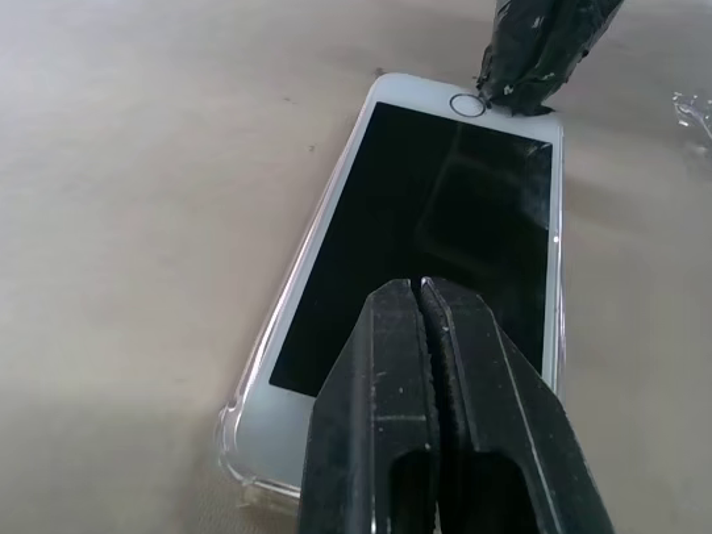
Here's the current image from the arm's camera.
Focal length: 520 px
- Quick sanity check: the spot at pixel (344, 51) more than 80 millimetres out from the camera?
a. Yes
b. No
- a
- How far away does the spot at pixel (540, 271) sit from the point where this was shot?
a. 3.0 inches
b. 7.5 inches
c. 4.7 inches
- c
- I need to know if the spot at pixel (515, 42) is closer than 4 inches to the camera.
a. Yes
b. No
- b
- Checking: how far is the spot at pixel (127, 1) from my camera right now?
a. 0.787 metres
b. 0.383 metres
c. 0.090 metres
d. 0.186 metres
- d
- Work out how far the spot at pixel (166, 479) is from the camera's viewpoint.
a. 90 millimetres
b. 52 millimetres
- a
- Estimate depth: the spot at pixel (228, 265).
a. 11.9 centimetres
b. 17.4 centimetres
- a
